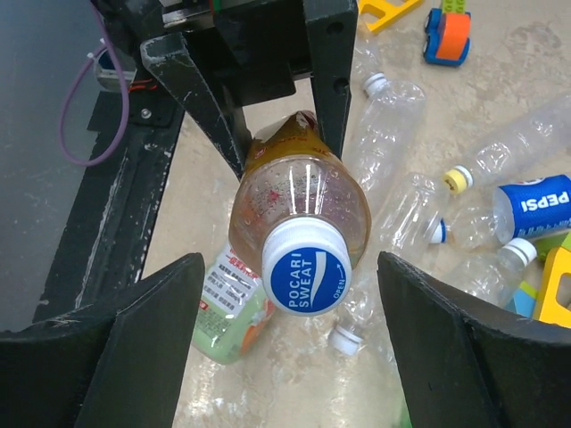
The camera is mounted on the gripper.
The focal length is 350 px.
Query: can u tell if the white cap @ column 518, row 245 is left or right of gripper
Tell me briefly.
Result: Should be right.
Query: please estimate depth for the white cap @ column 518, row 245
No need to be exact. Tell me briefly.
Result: Estimated at 38 cm.
